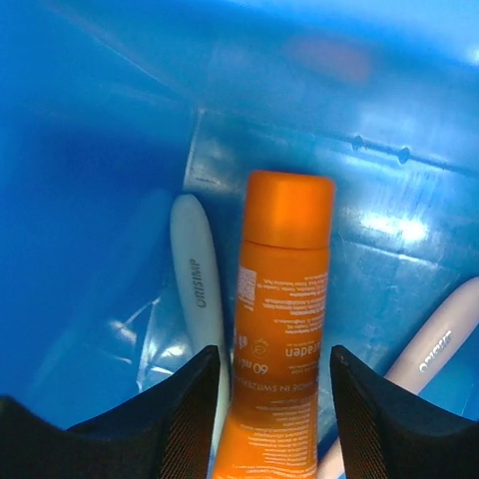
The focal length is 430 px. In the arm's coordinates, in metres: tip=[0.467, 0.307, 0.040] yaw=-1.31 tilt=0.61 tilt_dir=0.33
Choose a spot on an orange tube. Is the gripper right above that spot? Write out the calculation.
Orange tube: at (266, 446)
Going straight down, the gripper lands at: (275, 351)
Offset right in the picture ≈ -0.003 m
Offset up in the picture ≈ -0.033 m
Picture right, in the arm's axes = (cos(yaw), sin(yaw)) = (cos(-1.31), sin(-1.31)) = (0.258, -0.966)
Picture up, in the arm's axes = (-sin(yaw), cos(yaw)) = (0.966, 0.258)
Move = offset right · picture right + offset up · picture up = -0.003 · (0.258, -0.966) + (-0.033) · (0.966, 0.258) = (-0.033, -0.006) m
Target = tip + move = (0.467, 0.307) + (-0.033, -0.006) = (0.434, 0.301) m
Length of the move = √((-0.033)² + (-0.006)²) = 0.034 m
Lined up (within 0.02 m)? 0.034 ≥ 0.02, so no
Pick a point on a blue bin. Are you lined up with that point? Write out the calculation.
Blue bin: at (14, 164)
Going straight down, the gripper lands at: (275, 351)
Offset right in the picture ≈ -0.035 m
Offset up in the picture ≈ 0.058 m
Picture right, in the arm's axes = (cos(yaw), sin(yaw)) = (cos(-1.31), sin(-1.31)) = (0.258, -0.966)
Picture up, in the arm's axes = (-sin(yaw), cos(yaw)) = (0.966, 0.258)
Move = offset right · picture right + offset up · picture up = -0.035 · (0.258, -0.966) + 0.058 · (0.966, 0.258) = (0.047, 0.049) m
Target = tip + move = (0.467, 0.307) + (0.047, 0.049) = (0.514, 0.356) m
Length of the move = √(0.047² + 0.049²) = 0.068 m
Lined up (within 0.02 m)? 0.068 ≥ 0.02, so no
